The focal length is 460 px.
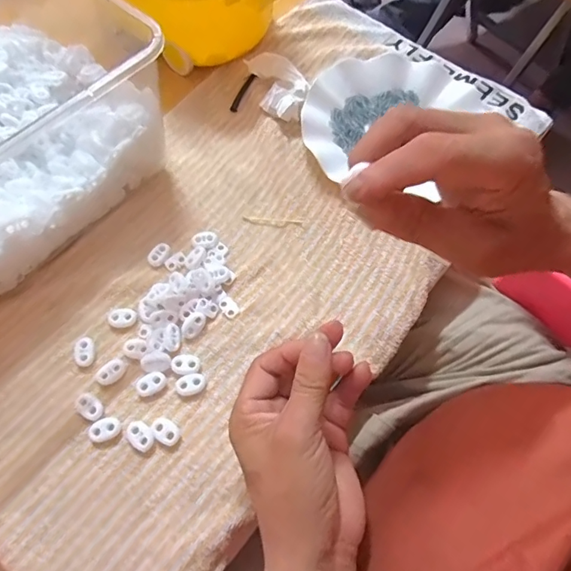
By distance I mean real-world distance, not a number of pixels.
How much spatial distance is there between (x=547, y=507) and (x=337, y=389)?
5.22 inches

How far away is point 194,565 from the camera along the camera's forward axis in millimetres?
312

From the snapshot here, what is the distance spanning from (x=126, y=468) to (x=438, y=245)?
0.868ft

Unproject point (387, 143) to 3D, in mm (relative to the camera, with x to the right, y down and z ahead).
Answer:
(49, -69, 218)

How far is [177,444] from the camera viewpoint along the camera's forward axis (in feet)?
1.124

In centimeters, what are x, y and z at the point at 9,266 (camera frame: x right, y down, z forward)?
(-21.1, -1.5, 35.2)

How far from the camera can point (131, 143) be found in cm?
36.2

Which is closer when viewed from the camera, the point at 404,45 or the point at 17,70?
the point at 17,70

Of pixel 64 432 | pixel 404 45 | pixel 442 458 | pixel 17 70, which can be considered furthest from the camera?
pixel 404 45

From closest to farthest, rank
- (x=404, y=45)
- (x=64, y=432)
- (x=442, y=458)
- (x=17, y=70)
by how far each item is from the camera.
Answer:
(x=442, y=458), (x=64, y=432), (x=17, y=70), (x=404, y=45)

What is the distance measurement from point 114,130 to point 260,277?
168mm

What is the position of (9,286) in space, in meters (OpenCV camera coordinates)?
(-0.220, 0.000, 0.367)

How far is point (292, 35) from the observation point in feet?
1.680

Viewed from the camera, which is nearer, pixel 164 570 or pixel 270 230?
pixel 164 570

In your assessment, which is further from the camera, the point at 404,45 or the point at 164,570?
the point at 404,45

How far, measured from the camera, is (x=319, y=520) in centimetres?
25.5

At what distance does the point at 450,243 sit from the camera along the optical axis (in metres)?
0.231

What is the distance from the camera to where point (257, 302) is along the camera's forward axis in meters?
0.386

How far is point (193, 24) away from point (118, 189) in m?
0.185

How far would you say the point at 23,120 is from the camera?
1.270ft

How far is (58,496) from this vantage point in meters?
0.331

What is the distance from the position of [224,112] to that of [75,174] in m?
0.172

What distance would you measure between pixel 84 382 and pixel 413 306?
0.270 m
